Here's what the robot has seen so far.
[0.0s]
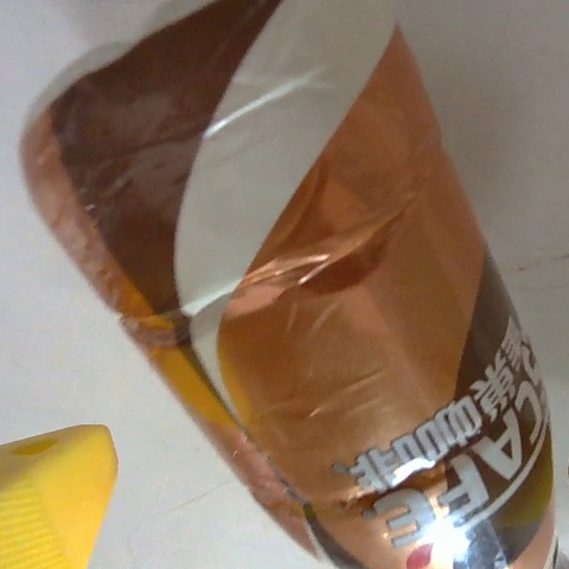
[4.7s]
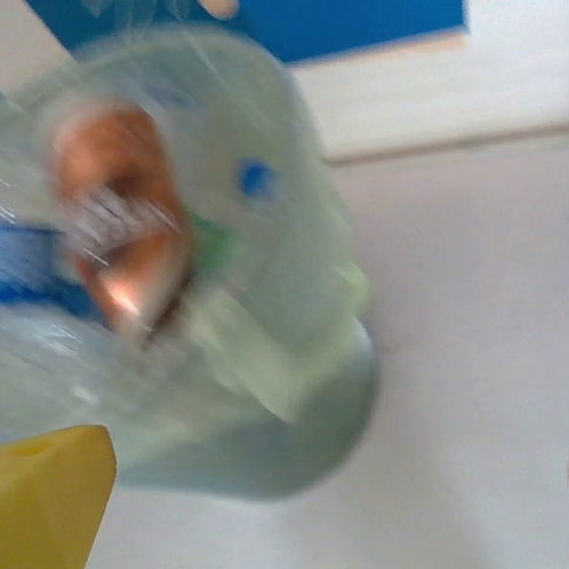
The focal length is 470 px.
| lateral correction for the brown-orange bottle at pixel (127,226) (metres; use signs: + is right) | -0.099 |
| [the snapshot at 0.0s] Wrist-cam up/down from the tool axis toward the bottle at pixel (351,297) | up |
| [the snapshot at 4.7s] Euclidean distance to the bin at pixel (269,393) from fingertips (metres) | 0.108 |
